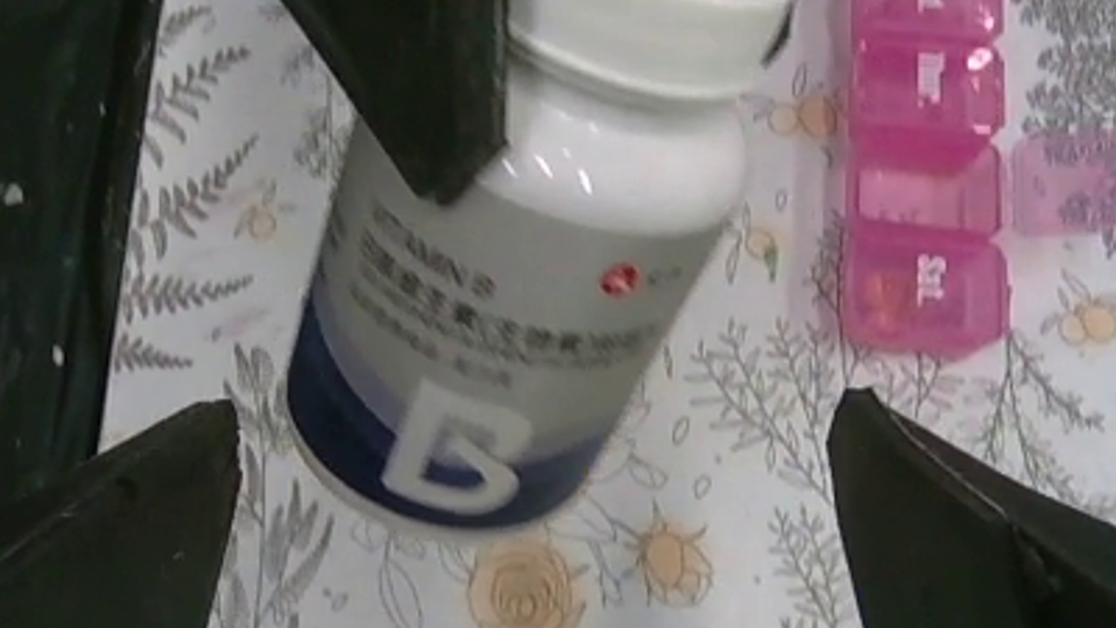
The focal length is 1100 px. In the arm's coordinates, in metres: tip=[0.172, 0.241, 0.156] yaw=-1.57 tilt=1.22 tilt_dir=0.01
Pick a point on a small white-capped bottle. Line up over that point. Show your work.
Small white-capped bottle: at (478, 336)
Where the gripper would land: (534, 426)
Offset right in the image ≈ -0.006 m
Offset up in the image ≈ 0.006 m
Image right, in the arm's axes = (cos(yaw), sin(yaw)) = (cos(-1.57), sin(-1.57)) = (0.001, -1.000)
Image up, in the arm's axes = (-sin(yaw), cos(yaw)) = (1.000, 0.001)
Move = offset right × image right + offset up × image up = -0.006 × (0.001, -1.000) + 0.006 × (1.000, 0.001) = (0.006, 0.006) m
Goal = tip + move = (0.172, 0.241) + (0.006, 0.006) = (0.178, 0.247) m
Distance to move = √(0.006² + 0.006²) = 0.008 m
Lined up to begin with (within 0.02 m)? 0.008 < 0.02, so yes
